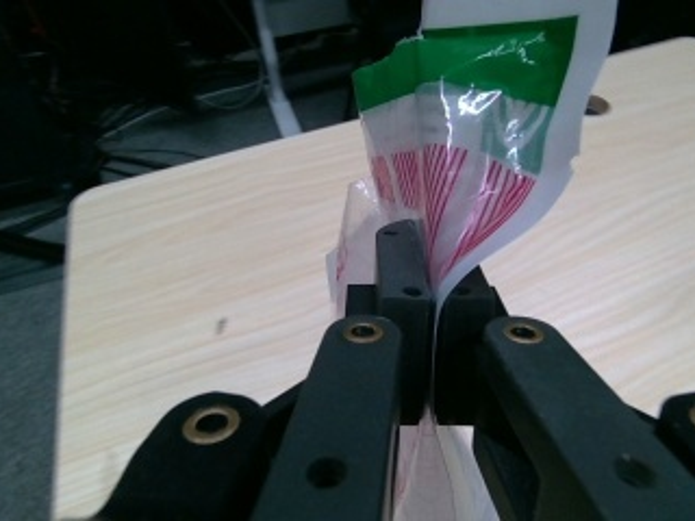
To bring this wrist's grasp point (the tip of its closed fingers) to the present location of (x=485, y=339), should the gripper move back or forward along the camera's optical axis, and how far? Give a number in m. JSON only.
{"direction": "back", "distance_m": 0.036}

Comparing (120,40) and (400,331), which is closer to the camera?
(400,331)

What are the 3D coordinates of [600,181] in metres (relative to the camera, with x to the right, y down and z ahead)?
(0.238, -0.075, 0.425)

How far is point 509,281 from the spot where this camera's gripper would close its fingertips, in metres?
0.267

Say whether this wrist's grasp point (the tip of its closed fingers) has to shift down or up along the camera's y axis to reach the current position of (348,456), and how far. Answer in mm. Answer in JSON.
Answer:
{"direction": "down", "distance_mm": 20}

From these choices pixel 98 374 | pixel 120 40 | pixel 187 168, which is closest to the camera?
pixel 98 374

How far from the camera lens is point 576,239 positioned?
37.8 centimetres

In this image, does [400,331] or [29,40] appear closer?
[400,331]

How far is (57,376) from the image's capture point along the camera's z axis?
1.066 meters

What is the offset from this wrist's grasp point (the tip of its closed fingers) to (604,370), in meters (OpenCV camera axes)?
(0.152, 0.071, 0.188)

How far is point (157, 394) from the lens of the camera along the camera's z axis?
1.049ft

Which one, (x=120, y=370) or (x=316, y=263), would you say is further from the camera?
(x=316, y=263)

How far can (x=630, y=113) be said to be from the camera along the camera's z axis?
495mm

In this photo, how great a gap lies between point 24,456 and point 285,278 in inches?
34.75

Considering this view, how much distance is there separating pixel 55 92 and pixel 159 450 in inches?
75.07

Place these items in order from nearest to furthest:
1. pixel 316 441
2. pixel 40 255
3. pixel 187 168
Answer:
pixel 316 441 < pixel 187 168 < pixel 40 255

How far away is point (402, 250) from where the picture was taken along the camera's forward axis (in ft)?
0.327

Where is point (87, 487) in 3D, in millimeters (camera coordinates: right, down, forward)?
(-150, 132, 284)

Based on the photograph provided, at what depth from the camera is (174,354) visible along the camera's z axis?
339 mm

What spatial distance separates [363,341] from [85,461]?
0.293m

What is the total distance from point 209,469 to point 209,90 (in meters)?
2.098

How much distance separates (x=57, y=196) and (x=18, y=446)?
2.403 feet

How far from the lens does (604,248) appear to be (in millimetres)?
369

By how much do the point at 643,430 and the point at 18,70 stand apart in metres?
1.472

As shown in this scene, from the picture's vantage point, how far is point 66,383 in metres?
0.333

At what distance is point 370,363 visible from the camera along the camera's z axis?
0.068 metres

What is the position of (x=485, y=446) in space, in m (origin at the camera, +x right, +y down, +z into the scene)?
(0.023, 0.031, 0.076)
